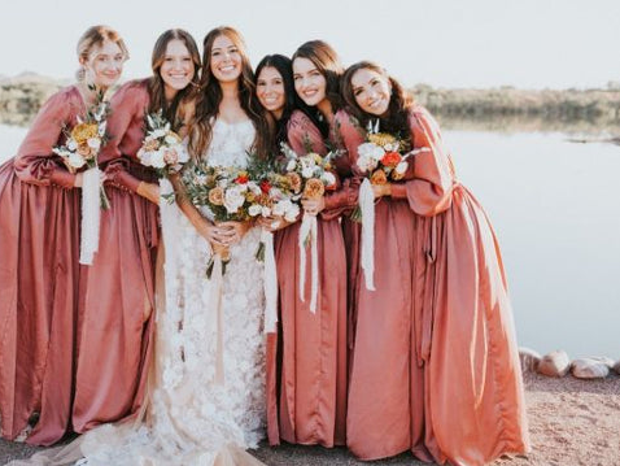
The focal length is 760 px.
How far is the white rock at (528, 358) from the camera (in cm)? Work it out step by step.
Endpoints: (526, 347), (526, 373)
Real span: about 23.2 cm
Span in the image = 373 - 347 = 26 px
Distance from the camera = focal length * real span / span in the image = 760 * 23.2 / 26 = 678.2 cm
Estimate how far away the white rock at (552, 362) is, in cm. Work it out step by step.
Endpoints: (537, 364), (570, 364)
Real span: about 30.0 cm
Span in the image = 570 - 537 = 33 px
Distance from the camera = focal length * real span / span in the image = 760 * 30.0 / 33 = 690.9 cm
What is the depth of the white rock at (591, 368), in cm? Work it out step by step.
Endpoints: (570, 367), (611, 367)
Real span: about 36.0 cm
Span in the image = 611 - 570 = 41 px
Distance from the camera = focal length * real span / span in the image = 760 * 36.0 / 41 = 667.3 cm
